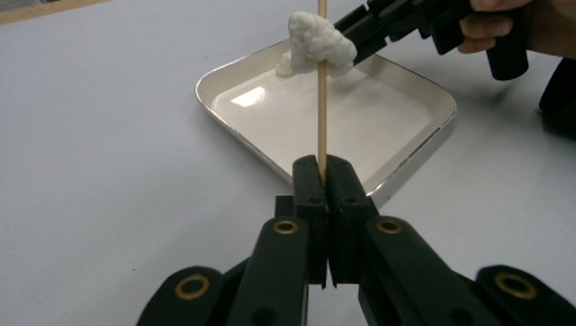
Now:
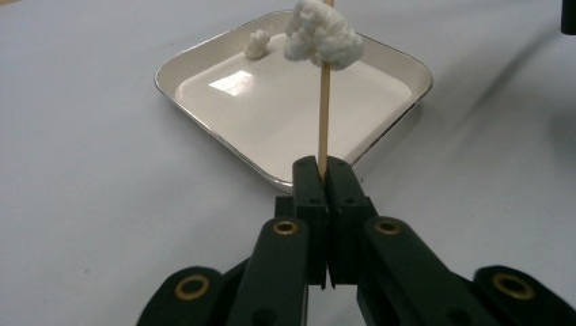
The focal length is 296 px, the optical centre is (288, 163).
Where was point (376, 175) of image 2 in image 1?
[402, 194]
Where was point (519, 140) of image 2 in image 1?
[543, 170]
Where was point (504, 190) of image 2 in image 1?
[529, 217]
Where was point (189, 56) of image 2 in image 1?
[226, 70]
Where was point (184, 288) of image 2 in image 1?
on the gripper
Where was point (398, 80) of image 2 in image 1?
[423, 105]
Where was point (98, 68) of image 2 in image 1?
[139, 76]
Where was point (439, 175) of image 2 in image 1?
[463, 198]
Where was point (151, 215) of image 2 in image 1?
[185, 215]
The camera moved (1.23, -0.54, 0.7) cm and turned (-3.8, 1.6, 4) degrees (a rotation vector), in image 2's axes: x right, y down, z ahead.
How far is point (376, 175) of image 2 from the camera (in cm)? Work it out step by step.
In image 1: (402, 194)
Lens distortion: small
With the camera's turn undone = (402, 194) rotated by (3.8, -1.6, -4) degrees = (393, 166)
Disparity in x = 393 - 376 = 17 px
Pixels from centre = 393 - 288 = 105 px
Depth = (focal length * move right - pixels from centre * move ahead) / disparity = (296 * 1.23 - 105 * 0.7) / 17 = (364.08 - 73.5) / 17 = 290.58 / 17 = 17.1 cm
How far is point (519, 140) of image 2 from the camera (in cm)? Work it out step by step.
In image 1: (543, 170)
Lens distortion: small
With the camera's turn undone = (543, 170) rotated by (3.8, -1.6, -4) degrees = (529, 133)
Disparity in x = 529 - 519 = 10 px
Pixels from centre = 529 - 288 = 241 px
Depth = (focal length * move right - pixels from centre * move ahead) / disparity = (296 * 1.23 - 241 * 0.7) / 10 = (364.08 - 168.7) / 10 = 195.38 / 10 = 19.5 cm
